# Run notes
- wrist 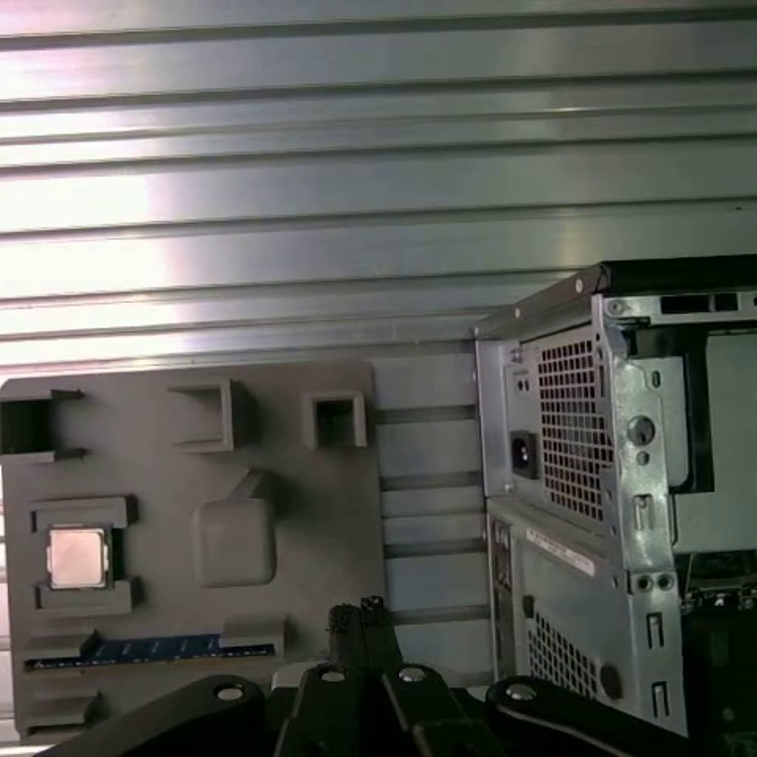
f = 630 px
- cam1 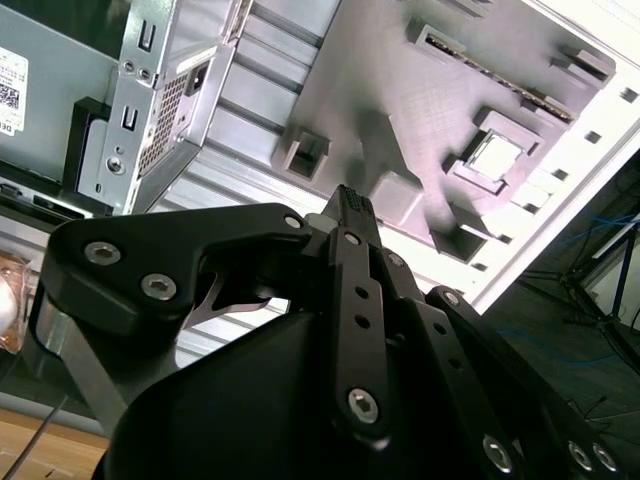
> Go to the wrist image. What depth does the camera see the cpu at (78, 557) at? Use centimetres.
34.7 cm
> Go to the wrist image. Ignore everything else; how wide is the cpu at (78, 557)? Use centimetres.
3.4 cm
